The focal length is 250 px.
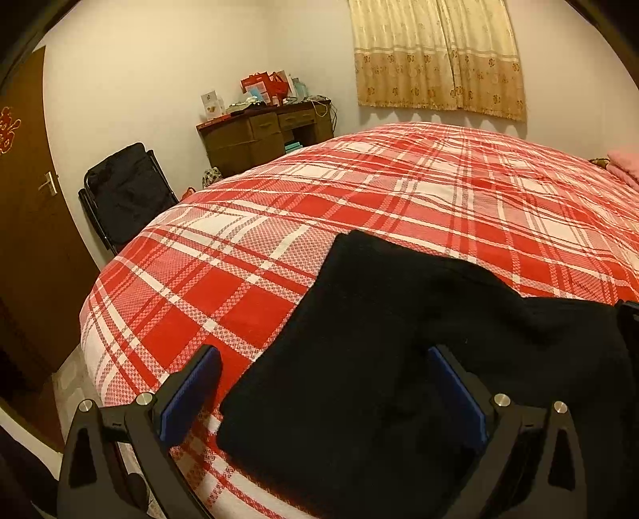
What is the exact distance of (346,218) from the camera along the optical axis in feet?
0.63

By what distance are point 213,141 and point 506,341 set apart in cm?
197.5

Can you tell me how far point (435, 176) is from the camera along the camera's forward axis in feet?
0.92

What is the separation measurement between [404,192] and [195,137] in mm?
1890

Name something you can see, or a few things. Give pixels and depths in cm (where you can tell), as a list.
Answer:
- yellow curtain [435, 56]
- wooden table [263, 135]: 144.4 cm
- bed [439, 207]: 20.5 cm
- pink pillow [625, 163]
- brown door [28, 223]
- black folding chair [127, 191]: 107.4 cm

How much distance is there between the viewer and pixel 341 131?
2.12 meters

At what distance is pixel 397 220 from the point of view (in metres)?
0.19

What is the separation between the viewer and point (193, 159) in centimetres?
152.6

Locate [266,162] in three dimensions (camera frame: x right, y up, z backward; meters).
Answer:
(-0.381, 0.787, -1.552)

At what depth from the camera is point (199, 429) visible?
0.08m

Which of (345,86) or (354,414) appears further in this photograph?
(345,86)

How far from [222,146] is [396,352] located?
73.71 inches

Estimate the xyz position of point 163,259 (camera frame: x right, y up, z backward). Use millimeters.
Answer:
(-134, 13, -177)

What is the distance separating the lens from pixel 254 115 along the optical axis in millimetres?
1324

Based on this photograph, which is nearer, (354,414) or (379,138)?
(354,414)

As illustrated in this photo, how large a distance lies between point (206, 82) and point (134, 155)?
0.86 metres

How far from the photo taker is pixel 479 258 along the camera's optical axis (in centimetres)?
14.5
